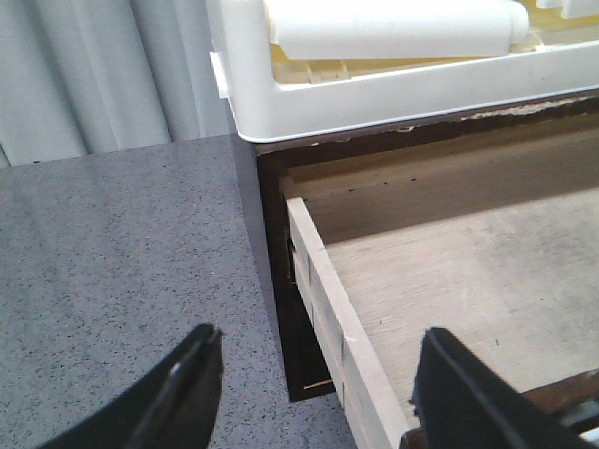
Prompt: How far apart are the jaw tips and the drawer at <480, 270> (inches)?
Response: Approximately 8.4in.

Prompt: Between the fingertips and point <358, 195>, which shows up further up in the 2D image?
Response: Point <358, 195>.

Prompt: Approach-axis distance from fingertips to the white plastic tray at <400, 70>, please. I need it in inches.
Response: Approximately 7.0in.

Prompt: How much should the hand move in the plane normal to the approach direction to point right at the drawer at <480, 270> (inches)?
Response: 4.0in right, 2.5in down.

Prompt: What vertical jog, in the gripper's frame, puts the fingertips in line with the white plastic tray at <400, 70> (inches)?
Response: 2.1in up.

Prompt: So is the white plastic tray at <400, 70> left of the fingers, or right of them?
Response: Right.

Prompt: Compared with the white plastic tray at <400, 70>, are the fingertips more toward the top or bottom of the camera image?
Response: Bottom.

